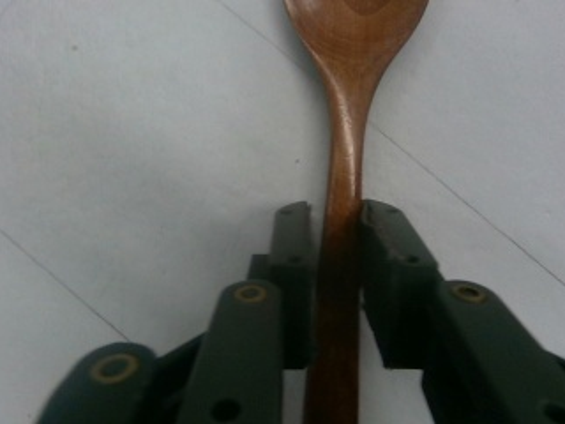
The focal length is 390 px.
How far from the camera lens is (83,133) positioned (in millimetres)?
116

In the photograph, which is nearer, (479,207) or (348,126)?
(348,126)

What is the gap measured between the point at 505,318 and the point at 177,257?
0.086m

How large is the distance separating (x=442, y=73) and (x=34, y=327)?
0.142 metres

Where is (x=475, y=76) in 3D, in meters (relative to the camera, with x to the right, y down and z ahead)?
(0.057, -0.040, 0.109)

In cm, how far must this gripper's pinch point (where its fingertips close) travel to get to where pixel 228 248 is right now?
3.0

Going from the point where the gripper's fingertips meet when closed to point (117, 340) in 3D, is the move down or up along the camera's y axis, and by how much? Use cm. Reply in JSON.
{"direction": "down", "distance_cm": 3.1}

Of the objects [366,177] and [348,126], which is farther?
[366,177]

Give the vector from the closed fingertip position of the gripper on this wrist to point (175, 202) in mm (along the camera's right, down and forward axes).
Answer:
(-46, -9, 2)

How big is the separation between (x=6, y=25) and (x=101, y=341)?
0.320ft

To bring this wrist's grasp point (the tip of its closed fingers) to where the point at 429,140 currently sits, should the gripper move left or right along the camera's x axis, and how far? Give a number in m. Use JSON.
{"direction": "right", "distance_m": 0.029}

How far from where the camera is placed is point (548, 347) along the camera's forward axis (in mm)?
110

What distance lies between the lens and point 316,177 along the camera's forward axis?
112 millimetres

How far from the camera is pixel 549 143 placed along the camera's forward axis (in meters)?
0.108

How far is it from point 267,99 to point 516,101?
7.3 centimetres

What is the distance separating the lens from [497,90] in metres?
0.109

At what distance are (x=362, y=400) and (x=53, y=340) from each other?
9.4cm

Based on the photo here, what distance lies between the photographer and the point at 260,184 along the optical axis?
0.113m

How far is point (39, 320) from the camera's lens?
0.117m

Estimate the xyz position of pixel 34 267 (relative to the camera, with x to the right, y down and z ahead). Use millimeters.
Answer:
(-73, 17, 117)

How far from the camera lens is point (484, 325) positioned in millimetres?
59

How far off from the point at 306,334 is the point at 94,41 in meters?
0.104

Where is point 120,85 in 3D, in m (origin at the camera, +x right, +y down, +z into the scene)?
(-0.047, -0.037, 0.115)

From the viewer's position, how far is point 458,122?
110 mm

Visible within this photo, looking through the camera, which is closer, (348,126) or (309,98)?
(348,126)
